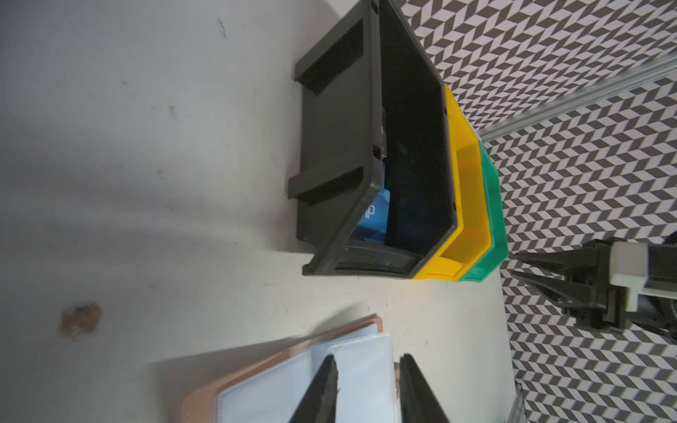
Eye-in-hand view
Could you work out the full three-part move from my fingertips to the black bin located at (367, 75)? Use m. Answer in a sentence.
Relative to the jaws and in their own frame, the black bin is 0.01 metres right, 0.10 metres up and 0.09 metres forward.
